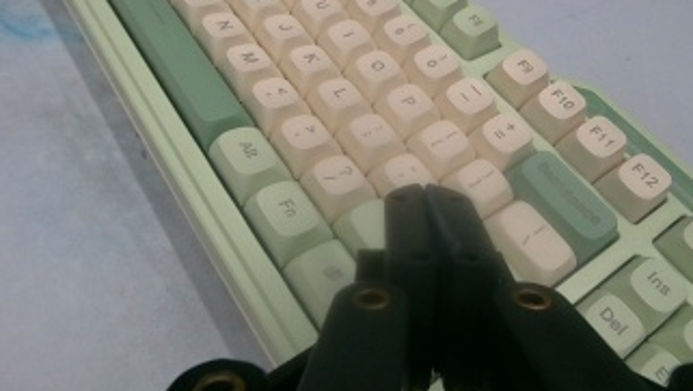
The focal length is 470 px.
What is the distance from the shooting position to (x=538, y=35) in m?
0.248

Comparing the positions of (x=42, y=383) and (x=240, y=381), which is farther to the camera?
(x=42, y=383)

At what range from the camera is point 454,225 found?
0.279 ft

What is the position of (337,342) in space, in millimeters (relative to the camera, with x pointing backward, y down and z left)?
(-63, 20, 1)

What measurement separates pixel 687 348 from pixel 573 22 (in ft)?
0.670

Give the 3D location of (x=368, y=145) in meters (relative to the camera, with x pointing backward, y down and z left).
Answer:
(-0.147, -0.015, -0.007)

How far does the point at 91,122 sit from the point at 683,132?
260mm

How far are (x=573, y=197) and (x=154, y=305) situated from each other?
5.14 inches

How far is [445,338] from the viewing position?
0.077m

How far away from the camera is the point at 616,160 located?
0.150 metres

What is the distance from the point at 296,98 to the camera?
0.156m

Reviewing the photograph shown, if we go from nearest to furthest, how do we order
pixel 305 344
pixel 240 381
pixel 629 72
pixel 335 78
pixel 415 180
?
pixel 240 381
pixel 305 344
pixel 415 180
pixel 335 78
pixel 629 72

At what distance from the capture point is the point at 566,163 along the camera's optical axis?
0.155 metres

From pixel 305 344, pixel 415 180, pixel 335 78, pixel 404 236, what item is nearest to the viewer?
pixel 404 236

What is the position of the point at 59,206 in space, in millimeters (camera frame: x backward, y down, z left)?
(-158, 4, 92)

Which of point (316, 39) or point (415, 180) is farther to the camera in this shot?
point (316, 39)

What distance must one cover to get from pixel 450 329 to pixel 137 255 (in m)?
0.111

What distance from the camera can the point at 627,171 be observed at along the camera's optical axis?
5.65 inches

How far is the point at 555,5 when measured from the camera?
10.52 inches

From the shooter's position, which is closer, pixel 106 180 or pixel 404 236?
pixel 404 236

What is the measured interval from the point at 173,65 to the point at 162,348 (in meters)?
0.090

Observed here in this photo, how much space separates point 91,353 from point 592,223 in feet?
0.485

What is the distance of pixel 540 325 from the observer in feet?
0.209
